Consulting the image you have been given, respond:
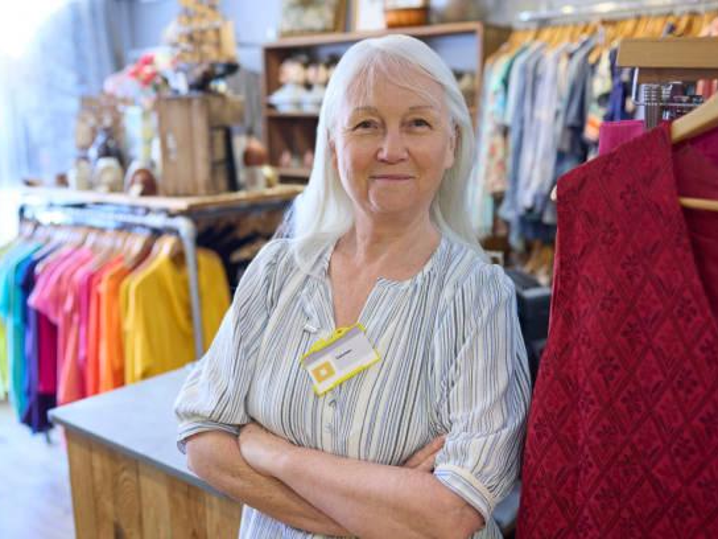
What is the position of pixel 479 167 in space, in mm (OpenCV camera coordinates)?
(631, -534, 3757)

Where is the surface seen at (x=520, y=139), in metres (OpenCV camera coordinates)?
(0.80, -0.64, 3.55)

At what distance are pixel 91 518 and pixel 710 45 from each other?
1.67 m

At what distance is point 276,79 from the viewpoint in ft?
16.1

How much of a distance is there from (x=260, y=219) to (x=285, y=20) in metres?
2.03

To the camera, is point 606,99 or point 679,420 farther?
point 606,99

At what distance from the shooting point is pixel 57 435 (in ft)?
12.4

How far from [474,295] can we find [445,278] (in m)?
0.06

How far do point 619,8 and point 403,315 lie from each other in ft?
9.49

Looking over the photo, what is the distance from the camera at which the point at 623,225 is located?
0.86 meters

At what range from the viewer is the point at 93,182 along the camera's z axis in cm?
362

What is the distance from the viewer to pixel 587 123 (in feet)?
10.7

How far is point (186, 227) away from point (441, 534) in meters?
1.95

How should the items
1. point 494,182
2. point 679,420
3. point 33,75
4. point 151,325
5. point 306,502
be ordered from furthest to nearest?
point 33,75
point 494,182
point 151,325
point 306,502
point 679,420

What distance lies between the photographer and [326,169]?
1237mm

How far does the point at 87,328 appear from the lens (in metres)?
2.97

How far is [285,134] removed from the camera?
16.6 ft

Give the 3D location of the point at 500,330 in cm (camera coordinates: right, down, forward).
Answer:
(21, 9, 107)

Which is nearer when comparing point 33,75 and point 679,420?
point 679,420

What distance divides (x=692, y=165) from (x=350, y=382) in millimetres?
562

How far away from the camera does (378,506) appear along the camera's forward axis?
1.02 m

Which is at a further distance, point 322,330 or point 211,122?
point 211,122

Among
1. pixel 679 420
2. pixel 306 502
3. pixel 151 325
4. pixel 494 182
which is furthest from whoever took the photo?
pixel 494 182
